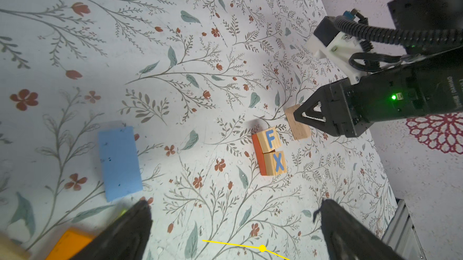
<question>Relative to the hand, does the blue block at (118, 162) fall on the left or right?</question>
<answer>left</answer>
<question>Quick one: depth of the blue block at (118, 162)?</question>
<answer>about 6.6 inches</answer>
